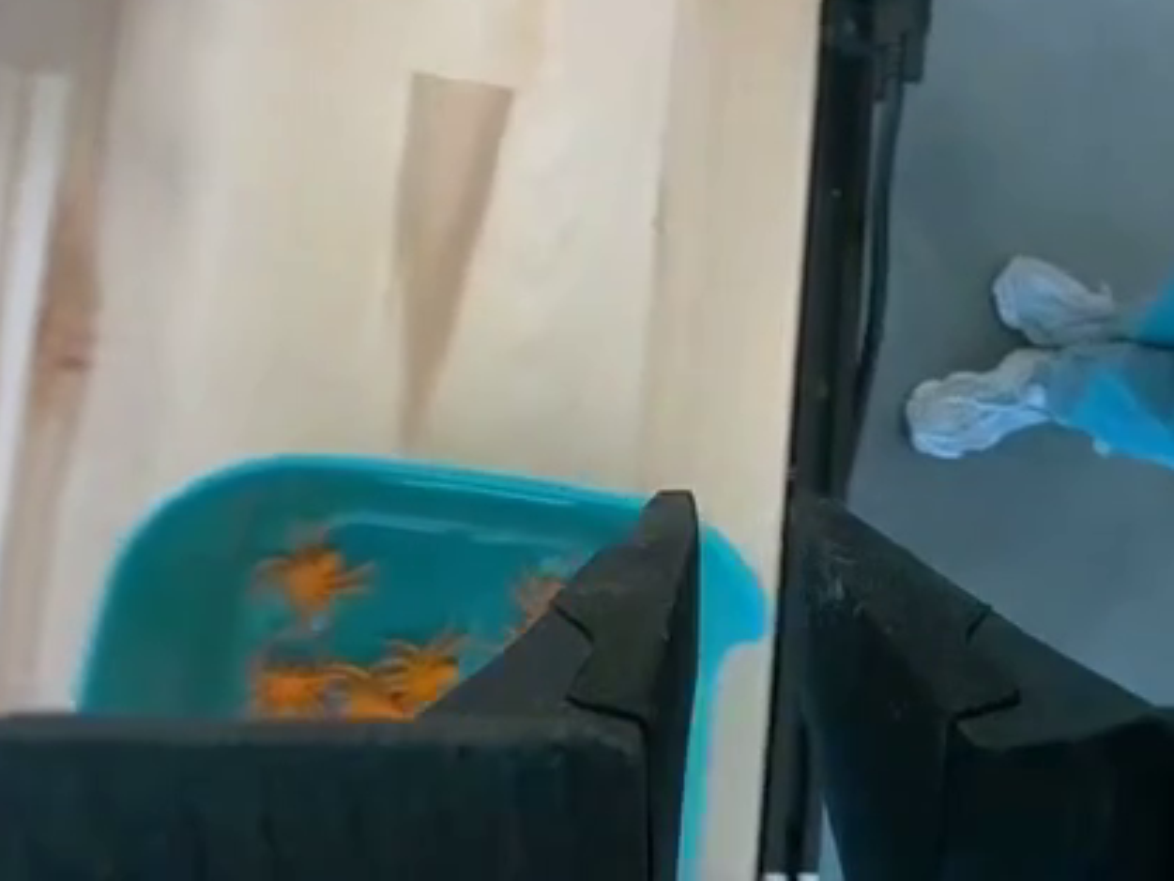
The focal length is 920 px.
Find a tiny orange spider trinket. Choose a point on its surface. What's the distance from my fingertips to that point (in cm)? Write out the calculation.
Where the fingertips would meet: pixel (751, 541), depth ≈ 11.0 cm
Tiny orange spider trinket: pixel (313, 575), depth ≈ 26.1 cm
Ahead = object depth − fingertip depth = 26.1 − 11.0 = 15.1 cm
Right of the fingertips ≈ -11.2 cm
Down from the fingertips ≈ 3.7 cm
Straight-line distance = √(ahead² + right² + down²) = √(15.1² + (-11.2)² + 3.7²) = 19.2 cm
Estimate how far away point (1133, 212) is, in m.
1.319
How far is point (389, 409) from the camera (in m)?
0.277
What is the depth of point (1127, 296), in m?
1.308
